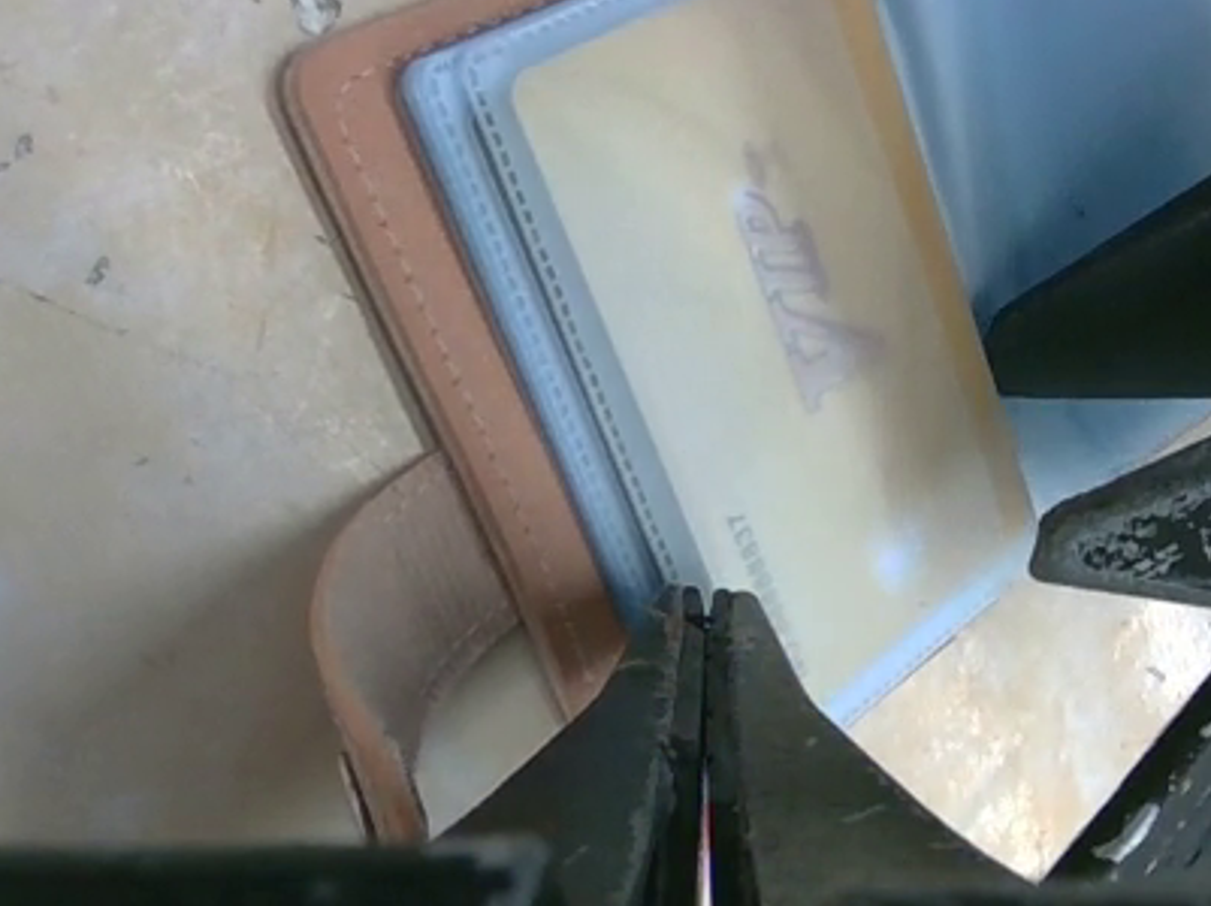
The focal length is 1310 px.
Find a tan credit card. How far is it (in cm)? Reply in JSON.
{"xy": [717, 122], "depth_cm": 15.1}
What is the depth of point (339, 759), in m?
0.134
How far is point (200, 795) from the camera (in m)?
0.125
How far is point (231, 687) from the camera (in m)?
0.126
